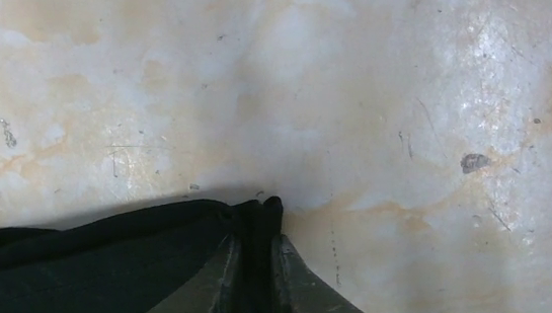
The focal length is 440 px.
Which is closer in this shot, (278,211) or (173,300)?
(173,300)

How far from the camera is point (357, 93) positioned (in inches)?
5.30

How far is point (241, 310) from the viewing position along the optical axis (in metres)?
0.152

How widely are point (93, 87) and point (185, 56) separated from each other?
0.033m

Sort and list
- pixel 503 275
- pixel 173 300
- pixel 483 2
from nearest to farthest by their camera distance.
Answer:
pixel 173 300 → pixel 483 2 → pixel 503 275

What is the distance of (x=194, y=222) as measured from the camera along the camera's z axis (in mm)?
149

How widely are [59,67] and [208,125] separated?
52 mm

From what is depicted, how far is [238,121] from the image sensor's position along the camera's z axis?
0.140 m

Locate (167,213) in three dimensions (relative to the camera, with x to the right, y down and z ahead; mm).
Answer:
(-38, 20, 149)

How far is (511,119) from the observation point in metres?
0.133

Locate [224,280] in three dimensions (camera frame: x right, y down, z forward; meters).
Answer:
(-0.012, 0.029, 0.101)

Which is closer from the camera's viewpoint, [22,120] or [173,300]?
[173,300]

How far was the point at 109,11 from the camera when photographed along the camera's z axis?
13.5 cm

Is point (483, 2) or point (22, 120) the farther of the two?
point (22, 120)

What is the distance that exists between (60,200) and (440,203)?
131mm

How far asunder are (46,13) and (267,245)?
4.04 inches

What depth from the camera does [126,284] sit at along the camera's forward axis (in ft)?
0.514

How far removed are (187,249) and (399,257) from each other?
7.3 cm

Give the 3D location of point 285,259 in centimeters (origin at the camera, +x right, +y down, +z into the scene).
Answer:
(0.2, 2.8, 11.8)

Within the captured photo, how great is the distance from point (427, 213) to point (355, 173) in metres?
0.027

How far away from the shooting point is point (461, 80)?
5.17 inches

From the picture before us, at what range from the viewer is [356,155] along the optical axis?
0.140 m

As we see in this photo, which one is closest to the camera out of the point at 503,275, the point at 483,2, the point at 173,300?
the point at 173,300
